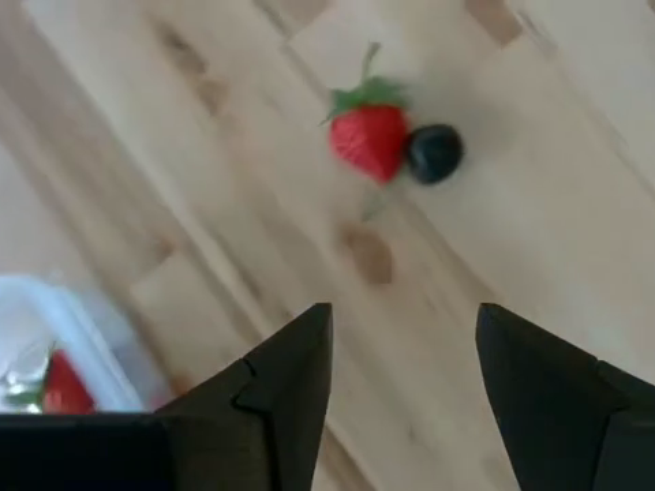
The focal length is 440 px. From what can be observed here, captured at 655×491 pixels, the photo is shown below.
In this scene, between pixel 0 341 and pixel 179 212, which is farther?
pixel 0 341

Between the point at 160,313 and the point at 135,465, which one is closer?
the point at 135,465

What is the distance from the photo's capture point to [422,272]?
0.649 ft

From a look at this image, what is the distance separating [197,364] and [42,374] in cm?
8.7

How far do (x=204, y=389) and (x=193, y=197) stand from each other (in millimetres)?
169

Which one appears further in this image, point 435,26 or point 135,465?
point 435,26

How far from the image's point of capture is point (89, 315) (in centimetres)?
23.9

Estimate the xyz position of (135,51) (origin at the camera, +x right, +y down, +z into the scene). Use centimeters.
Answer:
(-9.3, -9.5, 22.5)

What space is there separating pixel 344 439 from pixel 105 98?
0.670 ft

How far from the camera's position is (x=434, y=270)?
0.644 feet

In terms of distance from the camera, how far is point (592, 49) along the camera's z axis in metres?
0.176

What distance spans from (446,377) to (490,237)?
0.219 feet

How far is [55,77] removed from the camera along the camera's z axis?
9.31 inches

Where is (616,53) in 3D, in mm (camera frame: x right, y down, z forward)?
(122, -81, 174)

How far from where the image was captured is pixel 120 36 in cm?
22.7

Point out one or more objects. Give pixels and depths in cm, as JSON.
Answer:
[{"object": "dark round berry", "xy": [434, 154], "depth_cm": 17.3}, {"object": "table", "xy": [588, 273], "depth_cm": 18.1}]

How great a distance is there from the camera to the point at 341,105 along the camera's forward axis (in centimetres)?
20.2

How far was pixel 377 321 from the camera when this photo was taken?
204mm
